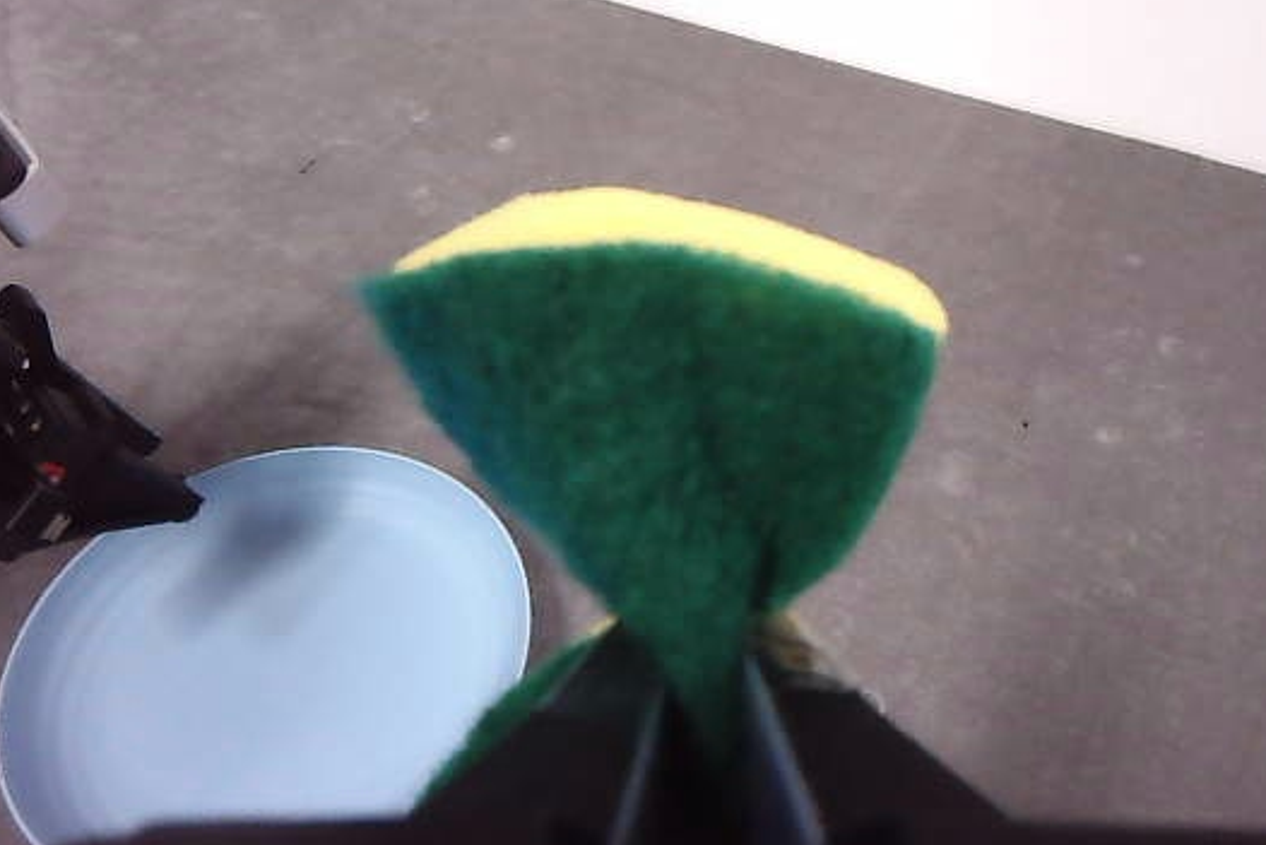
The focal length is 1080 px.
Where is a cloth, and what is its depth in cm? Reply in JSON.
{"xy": [672, 417], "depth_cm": 10.6}
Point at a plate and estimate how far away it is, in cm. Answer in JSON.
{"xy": [277, 648], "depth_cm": 45.0}
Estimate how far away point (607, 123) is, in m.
0.727
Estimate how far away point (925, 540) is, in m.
0.506
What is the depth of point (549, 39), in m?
0.800
